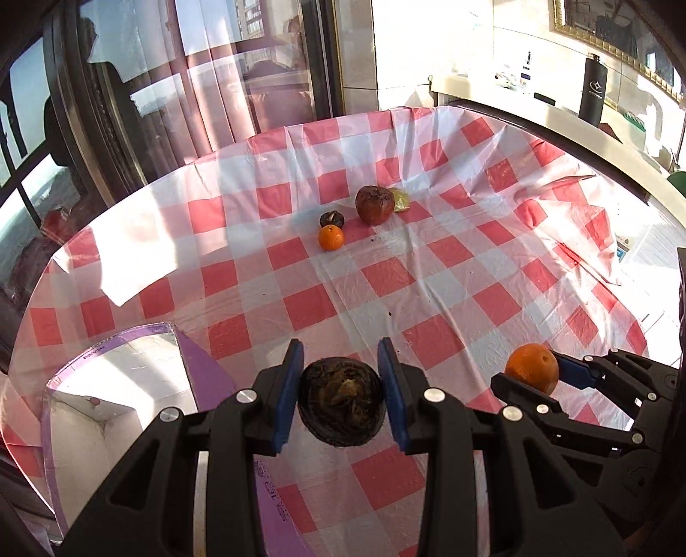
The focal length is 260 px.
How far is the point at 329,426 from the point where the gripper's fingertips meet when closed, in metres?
0.044

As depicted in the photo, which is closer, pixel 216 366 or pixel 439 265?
pixel 216 366

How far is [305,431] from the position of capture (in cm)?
23.6

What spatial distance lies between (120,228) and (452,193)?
0.592 metres

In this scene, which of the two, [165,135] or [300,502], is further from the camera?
[165,135]

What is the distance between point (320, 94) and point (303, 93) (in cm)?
5.3

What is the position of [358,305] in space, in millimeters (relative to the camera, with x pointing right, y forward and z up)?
(21, 332, -29)

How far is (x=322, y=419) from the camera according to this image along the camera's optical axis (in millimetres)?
93

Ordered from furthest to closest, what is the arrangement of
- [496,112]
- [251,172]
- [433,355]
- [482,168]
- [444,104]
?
[444,104] → [496,112] → [482,168] → [251,172] → [433,355]

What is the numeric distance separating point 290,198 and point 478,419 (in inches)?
16.32

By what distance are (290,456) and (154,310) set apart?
29.8 cm

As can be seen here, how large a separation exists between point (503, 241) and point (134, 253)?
601 millimetres

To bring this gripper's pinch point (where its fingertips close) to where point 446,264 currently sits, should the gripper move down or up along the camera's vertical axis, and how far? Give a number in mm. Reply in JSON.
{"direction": "up", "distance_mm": 61}

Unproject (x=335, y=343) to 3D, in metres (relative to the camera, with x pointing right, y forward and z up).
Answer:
(-0.007, 0.300, -0.070)

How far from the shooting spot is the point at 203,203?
0.347 meters

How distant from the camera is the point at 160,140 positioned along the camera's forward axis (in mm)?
438

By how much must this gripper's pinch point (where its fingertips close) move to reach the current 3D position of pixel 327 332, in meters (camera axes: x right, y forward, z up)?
(-0.017, 0.180, -0.025)

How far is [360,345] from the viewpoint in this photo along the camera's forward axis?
296 millimetres

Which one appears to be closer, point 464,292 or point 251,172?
point 464,292

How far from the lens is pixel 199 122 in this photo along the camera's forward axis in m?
0.477

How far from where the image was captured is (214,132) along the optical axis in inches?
20.15

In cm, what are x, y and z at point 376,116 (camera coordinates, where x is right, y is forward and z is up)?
(6.0, 39.1, 28.7)

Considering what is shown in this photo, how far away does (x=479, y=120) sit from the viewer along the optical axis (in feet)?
1.331

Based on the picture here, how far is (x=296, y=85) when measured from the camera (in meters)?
0.526

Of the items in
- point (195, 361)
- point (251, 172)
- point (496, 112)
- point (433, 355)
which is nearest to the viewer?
point (195, 361)

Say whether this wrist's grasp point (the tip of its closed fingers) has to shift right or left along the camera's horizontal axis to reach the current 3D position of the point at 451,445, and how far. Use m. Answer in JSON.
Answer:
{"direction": "right", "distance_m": 0.029}

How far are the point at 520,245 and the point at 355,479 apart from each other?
0.428m
